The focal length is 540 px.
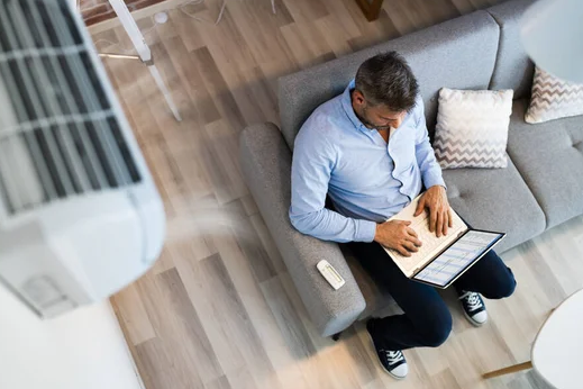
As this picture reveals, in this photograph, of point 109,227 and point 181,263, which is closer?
point 109,227

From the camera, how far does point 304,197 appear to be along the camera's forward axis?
166 cm

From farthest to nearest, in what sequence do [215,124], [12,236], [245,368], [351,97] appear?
[215,124] > [245,368] > [351,97] > [12,236]

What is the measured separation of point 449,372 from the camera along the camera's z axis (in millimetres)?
2138

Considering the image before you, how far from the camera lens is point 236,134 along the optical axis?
2409mm

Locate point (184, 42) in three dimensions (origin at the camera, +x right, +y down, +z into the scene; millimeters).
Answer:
(-508, -724, 2545)

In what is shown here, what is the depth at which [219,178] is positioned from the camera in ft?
7.61

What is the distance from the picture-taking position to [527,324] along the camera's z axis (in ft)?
7.35

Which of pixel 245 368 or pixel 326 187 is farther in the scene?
pixel 245 368

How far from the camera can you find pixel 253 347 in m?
2.08

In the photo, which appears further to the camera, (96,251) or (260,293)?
(260,293)

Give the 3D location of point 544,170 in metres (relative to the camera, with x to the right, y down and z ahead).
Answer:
(1.00, -0.10, 2.13)

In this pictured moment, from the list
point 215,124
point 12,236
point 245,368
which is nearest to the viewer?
point 12,236

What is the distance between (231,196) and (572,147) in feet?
4.65

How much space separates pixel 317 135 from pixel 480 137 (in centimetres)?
75

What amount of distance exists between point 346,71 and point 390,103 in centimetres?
35

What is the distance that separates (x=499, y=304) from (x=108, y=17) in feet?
7.07

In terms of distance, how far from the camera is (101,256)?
0.52 m

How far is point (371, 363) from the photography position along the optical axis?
2.11 meters

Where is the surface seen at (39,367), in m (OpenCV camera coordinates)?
(-0.36, 0.24, 0.76)

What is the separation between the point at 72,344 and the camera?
3.26 ft

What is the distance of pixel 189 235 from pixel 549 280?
1.55 metres

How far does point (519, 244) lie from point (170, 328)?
4.90 feet
